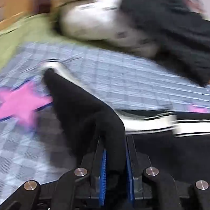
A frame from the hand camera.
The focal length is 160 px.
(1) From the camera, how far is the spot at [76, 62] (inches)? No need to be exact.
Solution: 19 inches
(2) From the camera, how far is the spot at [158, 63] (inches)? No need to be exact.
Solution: 23 inches
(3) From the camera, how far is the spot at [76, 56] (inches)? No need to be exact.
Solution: 20 inches
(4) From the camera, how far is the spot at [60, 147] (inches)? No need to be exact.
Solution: 10 inches
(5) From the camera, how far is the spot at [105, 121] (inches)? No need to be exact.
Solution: 5 inches
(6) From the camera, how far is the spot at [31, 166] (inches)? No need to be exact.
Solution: 9 inches
